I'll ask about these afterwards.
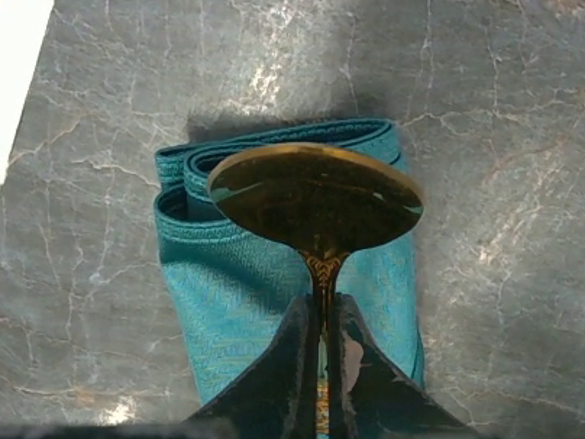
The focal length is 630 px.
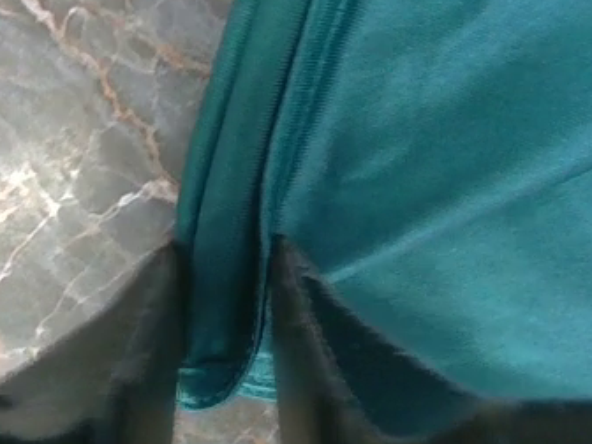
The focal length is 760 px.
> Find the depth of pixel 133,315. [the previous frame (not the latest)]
234 mm.
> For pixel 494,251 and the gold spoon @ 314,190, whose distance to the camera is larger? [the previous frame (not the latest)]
Pixel 494,251.
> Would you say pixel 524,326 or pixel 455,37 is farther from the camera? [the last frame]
That would be pixel 524,326.
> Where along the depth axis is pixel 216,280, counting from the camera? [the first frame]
The depth is 191 mm.
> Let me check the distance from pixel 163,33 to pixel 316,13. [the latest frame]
Around 27 mm, point to point.
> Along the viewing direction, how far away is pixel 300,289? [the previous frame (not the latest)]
190 mm.
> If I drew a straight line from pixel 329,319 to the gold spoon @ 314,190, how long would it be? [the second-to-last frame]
About 26 mm, straight-line.
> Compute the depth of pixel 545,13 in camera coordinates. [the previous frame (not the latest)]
About 174 mm.
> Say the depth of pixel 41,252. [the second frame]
It's roughly 148 mm from the lens.
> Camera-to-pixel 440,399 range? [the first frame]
Somewhere near 231 mm.
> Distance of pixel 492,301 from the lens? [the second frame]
Maybe 164 mm.
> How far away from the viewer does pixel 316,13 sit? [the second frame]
It's 128 mm away.
